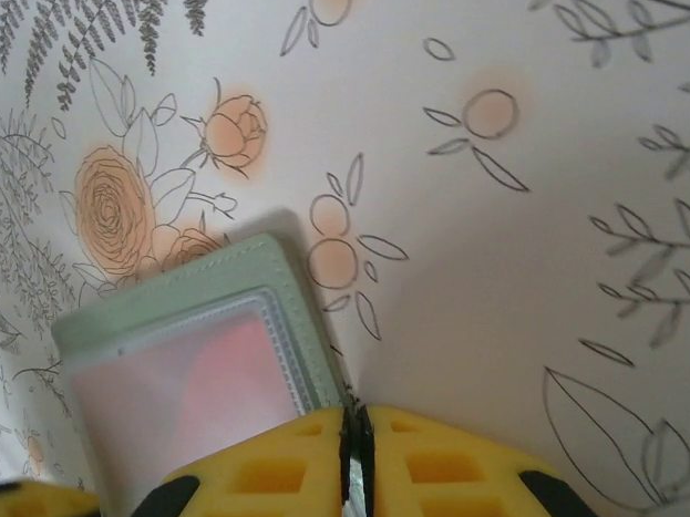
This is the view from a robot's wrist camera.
in the picture how much farther away the holder at x=181, y=285 is than the point at x=605, y=198 5.0 cm
I'd like the distance from the camera to the point at x=413, y=405. 8.7 cm
Which is at less depth: the point at x=378, y=196 or the point at x=86, y=333? the point at x=378, y=196
Is the point at x=122, y=204 nearer than 6.7 cm to the camera or not? Yes or no? no
What's the depth to the point at x=155, y=126? 11.5 cm
Camera-to-point at x=271, y=286 range? 9.9 cm
